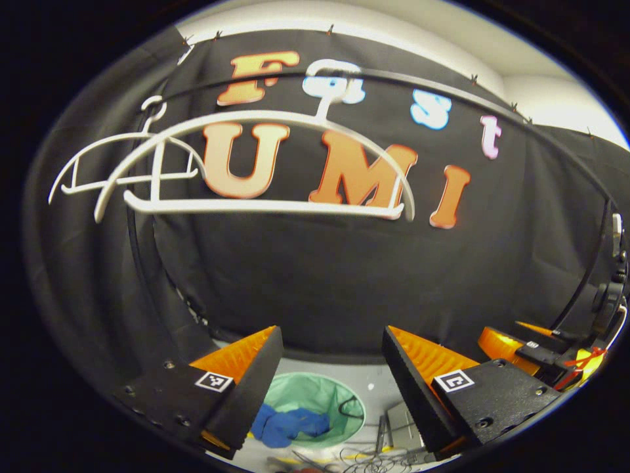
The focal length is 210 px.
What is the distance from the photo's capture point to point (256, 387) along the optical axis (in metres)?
0.09

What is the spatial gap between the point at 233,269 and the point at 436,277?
868 millimetres

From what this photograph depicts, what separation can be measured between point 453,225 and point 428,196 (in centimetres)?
17.2

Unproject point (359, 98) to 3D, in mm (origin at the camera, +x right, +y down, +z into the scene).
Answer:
(140, -543, 566)

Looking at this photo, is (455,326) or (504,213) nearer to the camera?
(504,213)

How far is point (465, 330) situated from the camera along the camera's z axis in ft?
2.77

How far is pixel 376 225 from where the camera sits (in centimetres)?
72.1

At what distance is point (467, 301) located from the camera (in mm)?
774

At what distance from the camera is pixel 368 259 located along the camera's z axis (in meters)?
0.77

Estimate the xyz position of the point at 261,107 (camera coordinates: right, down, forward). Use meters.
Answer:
(-0.185, -0.472, 0.543)

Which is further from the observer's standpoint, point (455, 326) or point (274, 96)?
point (455, 326)

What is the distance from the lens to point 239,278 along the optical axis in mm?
858

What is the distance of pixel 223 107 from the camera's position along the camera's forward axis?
1.702ft

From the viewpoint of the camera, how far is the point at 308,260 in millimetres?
785

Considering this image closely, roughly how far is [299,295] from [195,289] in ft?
1.75

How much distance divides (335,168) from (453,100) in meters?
0.59

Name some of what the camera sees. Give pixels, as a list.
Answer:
- blue cloth clothes (286, 424)
- round green mesh laundry hamper (344, 393)
- thin black rail (439, 87)
